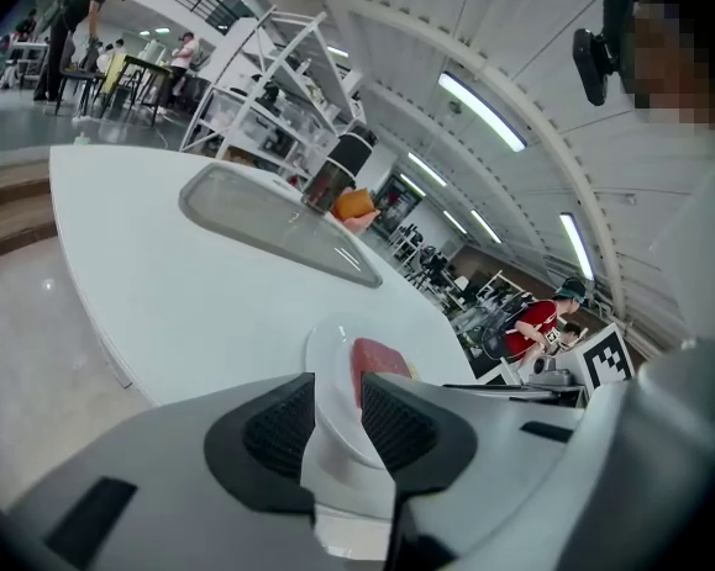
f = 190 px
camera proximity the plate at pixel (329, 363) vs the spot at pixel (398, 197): the plate at pixel (329, 363)
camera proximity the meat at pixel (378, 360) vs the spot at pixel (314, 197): the meat at pixel (378, 360)
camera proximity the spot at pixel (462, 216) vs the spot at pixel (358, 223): the spot at pixel (358, 223)
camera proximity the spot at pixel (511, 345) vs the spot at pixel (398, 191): the spot at pixel (511, 345)
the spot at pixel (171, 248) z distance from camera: 11.1 centimetres
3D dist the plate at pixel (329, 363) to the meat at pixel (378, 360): 4.2 centimetres
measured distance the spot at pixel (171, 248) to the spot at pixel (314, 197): 39.6 centimetres
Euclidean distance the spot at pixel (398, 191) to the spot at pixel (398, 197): 16.7 centimetres
